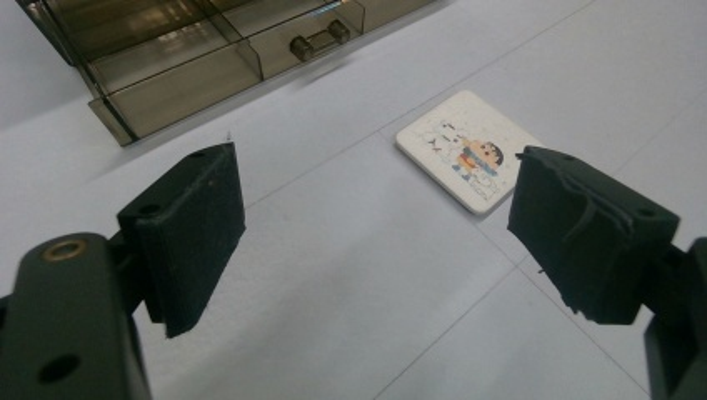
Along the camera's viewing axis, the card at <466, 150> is 17.7cm out.
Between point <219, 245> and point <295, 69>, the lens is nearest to point <219, 245>.
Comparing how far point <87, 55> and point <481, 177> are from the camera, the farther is point <87, 55>.
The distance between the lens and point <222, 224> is 9.2cm.
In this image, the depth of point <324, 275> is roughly 14.7cm.
